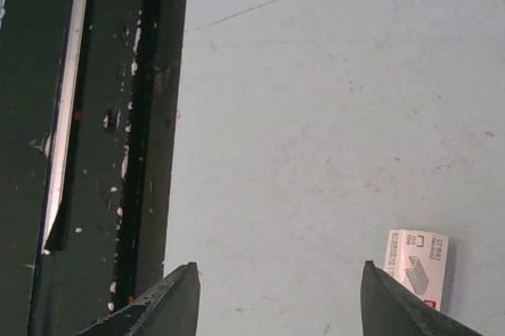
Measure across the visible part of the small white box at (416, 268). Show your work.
Physical size ≈ 3.7 cm
Edges: (384, 265), (445, 272)
Size in pixels = sqrt((445 - 384)^2 + (272 - 265)^2) = 61 px
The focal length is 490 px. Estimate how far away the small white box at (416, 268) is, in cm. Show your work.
Depth = focal length * physical size / size in pixels = 490 * 3.7 / 61 = 29.7 cm
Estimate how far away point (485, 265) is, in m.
0.313
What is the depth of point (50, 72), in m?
0.377
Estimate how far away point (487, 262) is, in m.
0.313
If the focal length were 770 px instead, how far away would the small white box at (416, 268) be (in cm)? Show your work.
Depth = focal length * physical size / size in pixels = 770 * 3.7 / 61 = 46.7 cm
